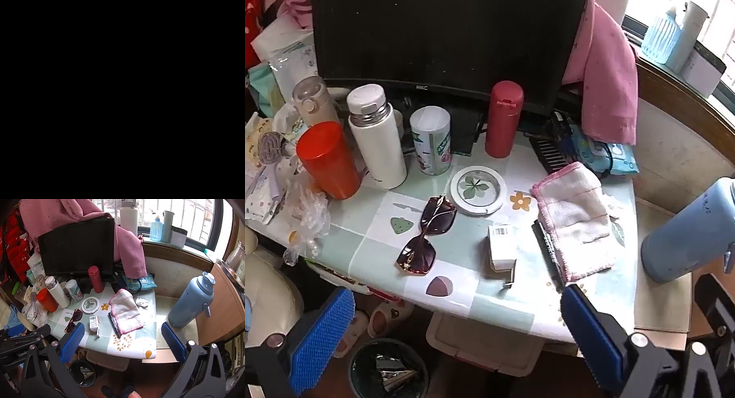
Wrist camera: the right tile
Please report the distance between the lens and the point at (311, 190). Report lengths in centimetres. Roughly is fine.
35 centimetres

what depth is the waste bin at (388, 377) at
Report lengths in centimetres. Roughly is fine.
69 centimetres

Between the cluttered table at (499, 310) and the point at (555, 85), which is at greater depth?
the point at (555, 85)

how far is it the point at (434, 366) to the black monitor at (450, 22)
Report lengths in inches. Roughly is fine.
45 inches

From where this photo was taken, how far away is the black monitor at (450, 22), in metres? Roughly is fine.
0.35 metres

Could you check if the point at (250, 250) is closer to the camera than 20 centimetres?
no

